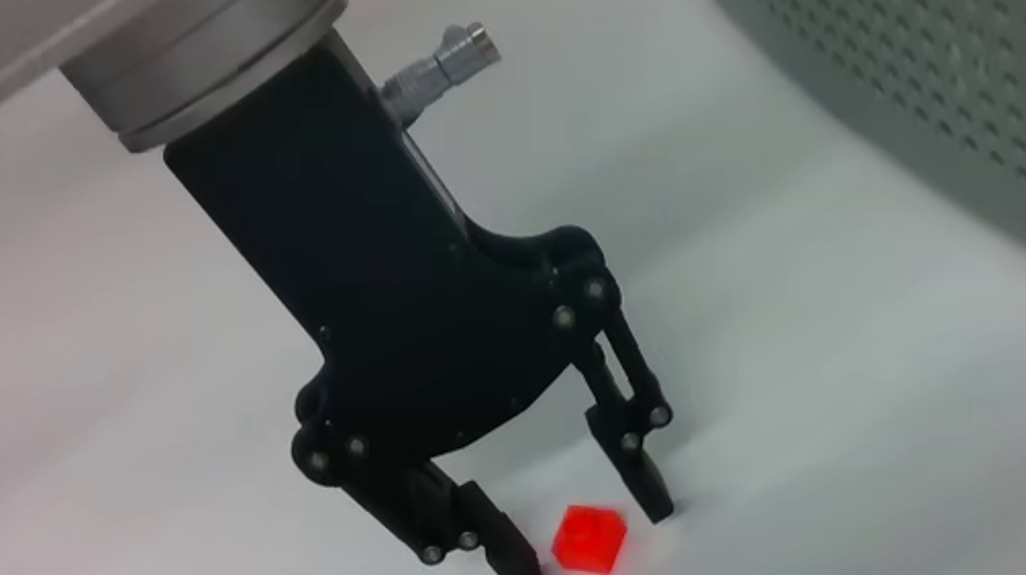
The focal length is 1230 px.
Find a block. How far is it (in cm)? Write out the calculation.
Position in the image: (588, 539)
Edges: (556, 535), (623, 543)
Span in pixels = √((623 - 556)² + (543 - 535)²) = 67 px
Physical span ≈ 1.9 cm
Distance = focal length · physical span / span in pixels = 1230 · 1.9 / 67 = 34.9 cm
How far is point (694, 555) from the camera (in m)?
0.34
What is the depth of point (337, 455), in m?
0.28
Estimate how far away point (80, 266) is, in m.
0.54
